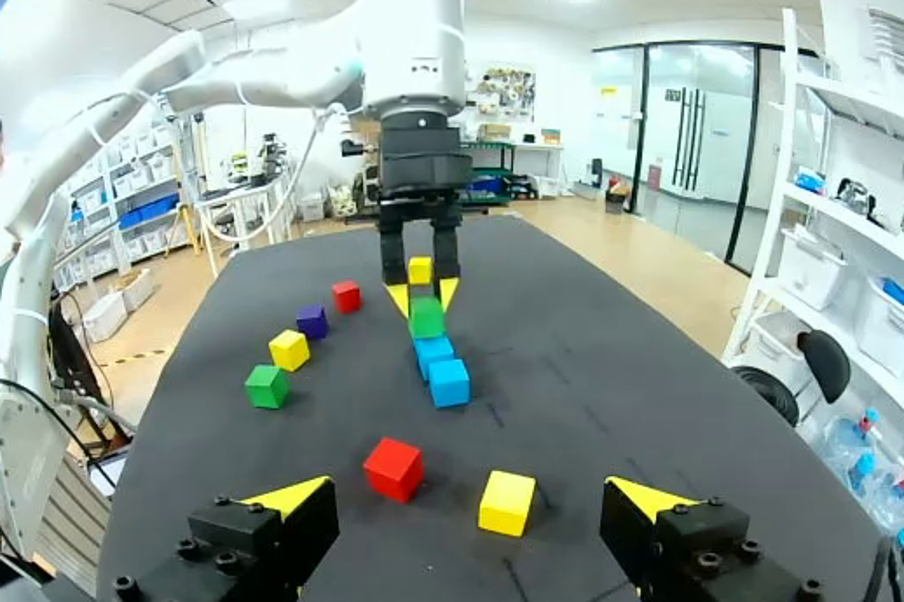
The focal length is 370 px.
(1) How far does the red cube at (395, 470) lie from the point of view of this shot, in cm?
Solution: approximately 23.3 centimetres
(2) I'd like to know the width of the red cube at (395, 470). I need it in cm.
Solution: approximately 3.8 centimetres
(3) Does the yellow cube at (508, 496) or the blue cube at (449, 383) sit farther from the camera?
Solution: the blue cube
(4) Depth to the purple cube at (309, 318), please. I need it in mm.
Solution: approximately 392 millimetres
